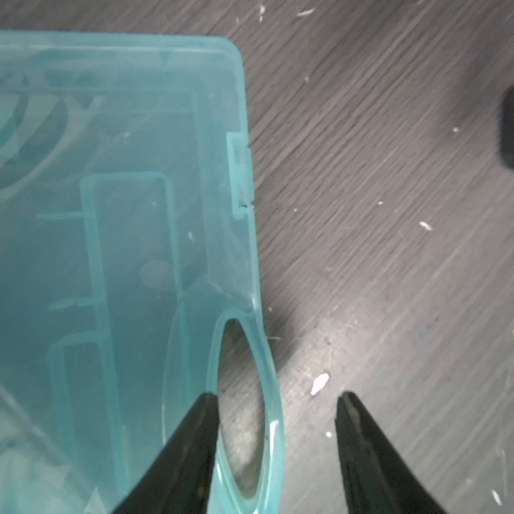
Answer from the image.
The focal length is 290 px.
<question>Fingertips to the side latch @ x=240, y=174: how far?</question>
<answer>approximately 8.2 cm</answer>
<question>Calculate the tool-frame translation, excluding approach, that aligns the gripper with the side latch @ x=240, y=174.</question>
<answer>left by 1.1 cm and up by 6.2 cm</answer>
